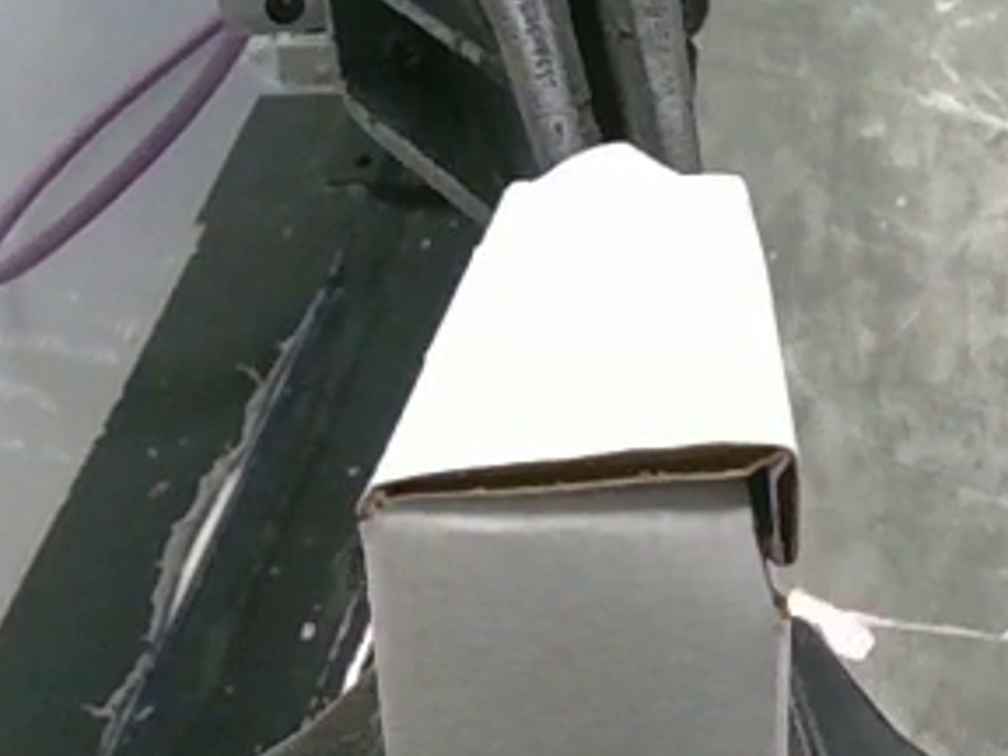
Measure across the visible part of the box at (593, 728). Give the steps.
Actual size: about 2.5 cm
Edge pixels: (386, 728), (782, 728)
Size in the image = 782 - 386 = 396 px
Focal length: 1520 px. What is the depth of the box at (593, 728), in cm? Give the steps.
Depth = focal length * actual size / size in the image = 1520 * 2.5 / 396 = 9.6 cm
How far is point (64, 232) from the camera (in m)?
0.540
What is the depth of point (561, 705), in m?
0.093
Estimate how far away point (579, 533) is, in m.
0.089
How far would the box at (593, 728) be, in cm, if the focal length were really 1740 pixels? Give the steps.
Depth = focal length * actual size / size in the image = 1740 * 2.5 / 396 = 11.0 cm
